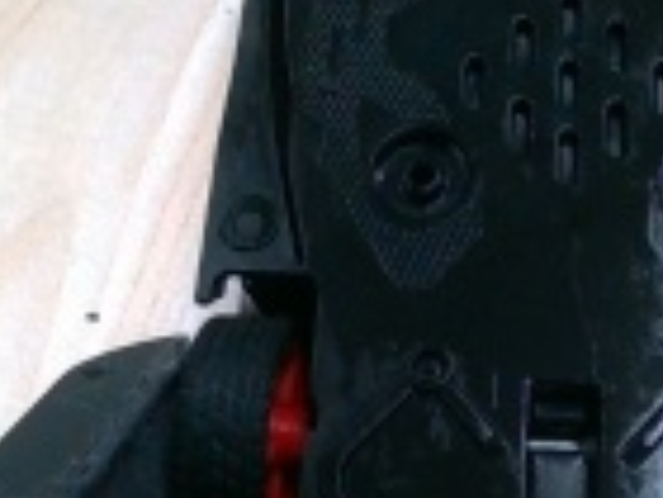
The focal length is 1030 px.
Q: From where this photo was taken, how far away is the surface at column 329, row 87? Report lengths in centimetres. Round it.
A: 9 centimetres.
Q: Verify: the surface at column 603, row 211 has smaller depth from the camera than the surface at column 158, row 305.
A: Yes.
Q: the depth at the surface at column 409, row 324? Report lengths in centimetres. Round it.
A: 8 centimetres.
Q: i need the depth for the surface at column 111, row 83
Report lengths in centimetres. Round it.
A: 16 centimetres.
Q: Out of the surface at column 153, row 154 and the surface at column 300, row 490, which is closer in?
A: The surface at column 300, row 490.
